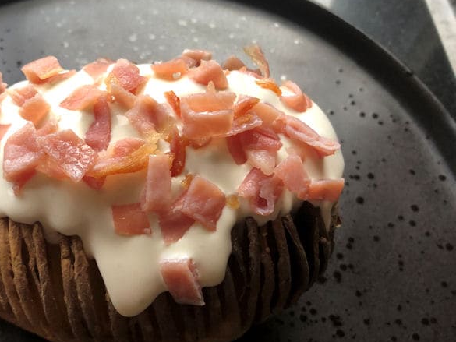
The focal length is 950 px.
Range to the crispy bacon located at x=100, y=126, in mm? Digits only.

244

Could you work out the distance between the crispy bacon located at x=100, y=126 and the chopped bacon piece located at x=21, y=156, in mm? Digits only.

22

distance from camera to point x=281, y=213, in mm? Digits only.

245

